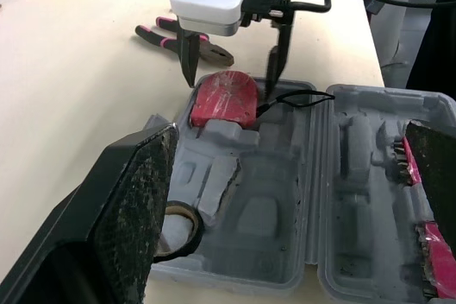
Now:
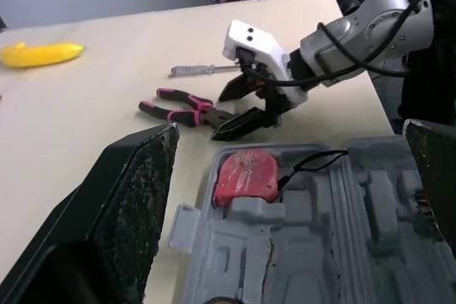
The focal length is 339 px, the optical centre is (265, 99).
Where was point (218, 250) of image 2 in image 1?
[185, 164]
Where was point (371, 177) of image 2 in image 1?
[352, 121]
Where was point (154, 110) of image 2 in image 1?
[149, 35]
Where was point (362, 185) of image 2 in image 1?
[342, 128]
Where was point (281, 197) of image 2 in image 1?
[258, 127]
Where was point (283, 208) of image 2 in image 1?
[257, 136]
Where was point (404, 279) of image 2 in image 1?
[365, 215]
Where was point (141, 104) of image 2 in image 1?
[138, 27]
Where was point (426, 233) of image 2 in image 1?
[397, 179]
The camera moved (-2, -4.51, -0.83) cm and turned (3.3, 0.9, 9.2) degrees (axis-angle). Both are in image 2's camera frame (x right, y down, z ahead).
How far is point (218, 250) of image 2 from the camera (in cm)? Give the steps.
Same point in image 1: (185, 164)
Lens distortion: small
Without the rotation = (185, 164) rotated by (-3.3, -0.9, -9.2) degrees = (191, 197)
Shift in y = 197 - 250 = -53 px
Pixels from centre = 197 - 99 = 98 px
Depth = (focal length · move down - pixels from centre · move ahead) / shift = (339 · (-4.51) - 98 · (-0.83)) / (-53) = (-1528.89 - (-81.34)) / (-53) = -1447.55 / (-53) = 27.3 cm
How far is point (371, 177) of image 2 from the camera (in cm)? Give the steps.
Same point in image 1: (352, 121)
Lens distortion: small
Without the rotation = (352, 121) rotated by (-3.3, -0.9, -9.2) degrees = (351, 127)
Shift in y = 127 - 177 = -50 px
Pixels from centre = 127 - 99 = 28 px
Depth = (focal length · move down - pixels from centre · move ahead) / shift = (339 · (-4.51) - 28 · (-0.83)) / (-50) = (-1528.89 - (-23.24)) / (-50) = -1505.65 / (-50) = 30.1 cm
